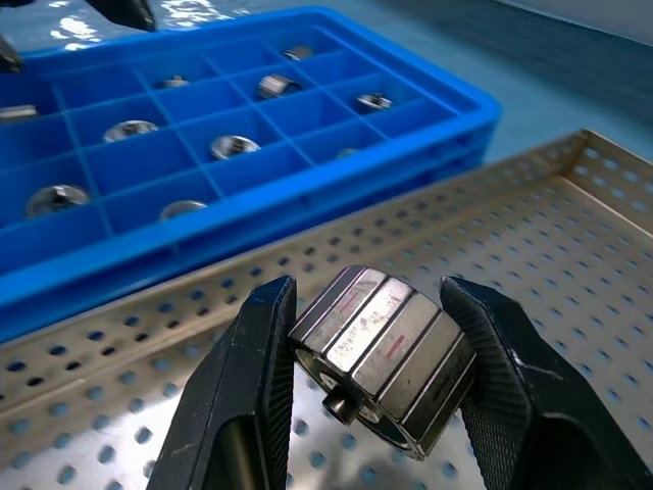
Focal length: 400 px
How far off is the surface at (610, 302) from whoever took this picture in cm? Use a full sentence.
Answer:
Relative to the camera, the surface at (610, 302) sits at a depth of 22.2 centimetres.
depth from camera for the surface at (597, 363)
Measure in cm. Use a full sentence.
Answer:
Seen from the camera, the surface at (597, 363) lies at a depth of 19.7 centimetres.
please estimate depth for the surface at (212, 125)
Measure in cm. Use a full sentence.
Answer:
The range from the camera to the surface at (212, 125) is 26.9 centimetres.
